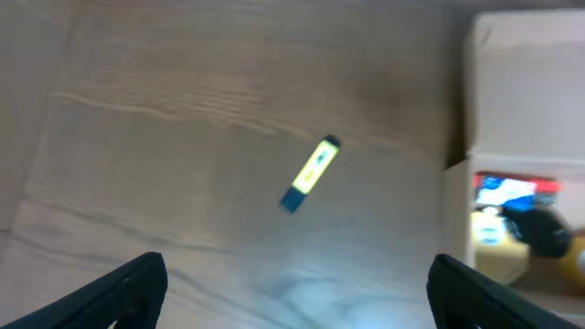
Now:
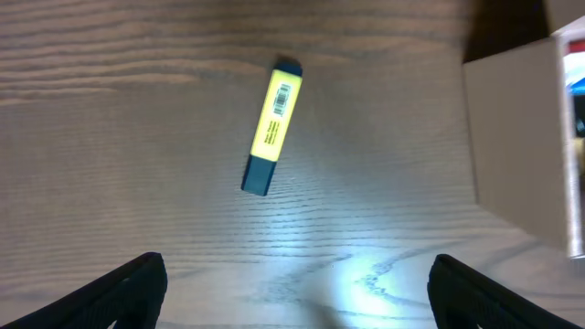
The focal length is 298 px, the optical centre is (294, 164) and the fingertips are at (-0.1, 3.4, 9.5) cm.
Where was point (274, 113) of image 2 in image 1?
[315, 164]
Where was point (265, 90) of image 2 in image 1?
[314, 149]
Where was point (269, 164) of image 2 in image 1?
[301, 194]
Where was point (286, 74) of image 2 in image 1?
[329, 143]
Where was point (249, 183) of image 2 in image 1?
[285, 202]
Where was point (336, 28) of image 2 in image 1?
[368, 128]
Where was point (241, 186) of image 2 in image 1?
[280, 203]
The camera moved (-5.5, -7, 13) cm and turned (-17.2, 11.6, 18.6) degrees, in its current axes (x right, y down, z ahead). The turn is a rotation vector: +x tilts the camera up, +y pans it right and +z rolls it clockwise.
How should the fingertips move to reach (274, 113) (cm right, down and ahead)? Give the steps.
Same point in image 1: (315, 164)
Lens distortion: small
Corrected for the turn = (315, 164) rotated by (17.2, -11.6, -18.6) degrees = (238, 76)
Shift in y = 76 − 113 = -37 px
Pixels from centre = 76 − 164 = -88 px
Depth = (focal length × move down − pixels from centre × move ahead) / shift = (298 × (-7) − (-88) × 13) / (-37) = (-2086 − (-1144)) / (-37) = -942 / (-37) = 25.5 cm
Right of the camera = (x − centre x) × depth / focal length = (274 − 294) × 25.5 / 298 = -1.7 cm
Down from the camera = (y − centre y) × depth / focal length = (113 − 164) × 25.5 / 298 = -4.4 cm
From the fingertips = (right, down, depth) − fingertips = (-1.7, -4.4, 25.5) − (-0.1, 3.4, 9.5) = (-1.6, -7.8, 16.0) cm
If I closed now, would that point be between the fingertips? no
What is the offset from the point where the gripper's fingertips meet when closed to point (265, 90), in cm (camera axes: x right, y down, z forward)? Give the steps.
Same point in image 1: (314, 149)
Lens distortion: small
Corrected for the turn = (314, 149) rotated by (17.2, -11.6, -18.6) degrees = (232, 60)
Shift in x = 232 − 265 = -33 px
Pixels from centre = 232 − 294 = -62 px
Depth = (focal length × move right − pixels from centre × move ahead) / shift = (298 × (-5.5) − (-62) × 13) / (-33) = (-1639 − (-806)) / (-33) = -833 / (-33) = 25.2 cm
Right of the camera = (x − centre x) × depth / focal length = (265 − 294) × 25.2 / 298 = -2.5 cm
Down from the camera = (y − centre y) × depth / focal length = (90 − 164) × 25.2 / 298 = -6.3 cm
From the fingertips = (right, down, depth) − fingertips = (-2.5, -6.3, 25.2) − (-0.1, 3.4, 9.5) = (-2.4, -9.7, 15.7) cm
If I closed now, would that point be between the fingertips? no
